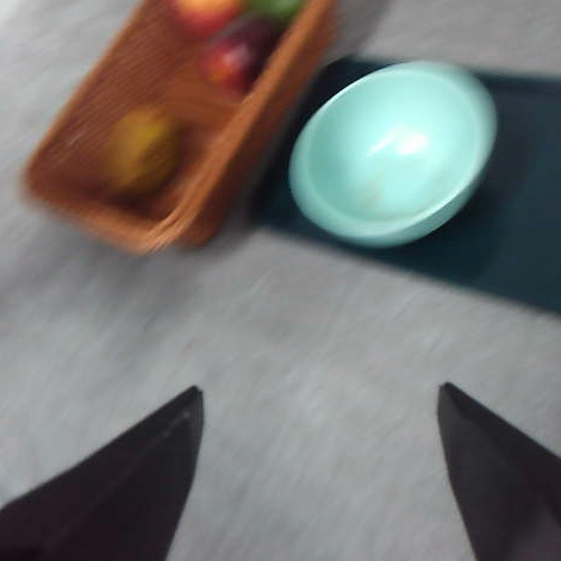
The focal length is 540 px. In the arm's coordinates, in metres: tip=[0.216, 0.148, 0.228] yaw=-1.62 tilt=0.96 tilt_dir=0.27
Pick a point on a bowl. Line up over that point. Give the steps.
Bowl: pixel (394, 150)
Spot straight below the gripper: (473, 507)
Error right in the image ≈ -0.021 m
Error up in the image ≈ 0.238 m
Image right, in the arm's axes = (cos(yaw), sin(yaw)) = (cos(-1.62), sin(-1.62)) = (-0.049, -0.999)
Image up, in the arm's axes = (-sin(yaw), cos(yaw)) = (0.999, -0.049)
Move = error right · image right + error up · image up = -0.021 · (-0.049, -0.999) + 0.238 · (0.999, -0.049) = (0.239, 0.009) m
Target = tip + move = (0.216, 0.148) + (0.239, 0.009) = (0.455, 0.157) m
Length of the move = √(0.239² + 0.009²) = 0.239 m
Lined up already (within 0.02 m)? 0.239 ≥ 0.02, so no
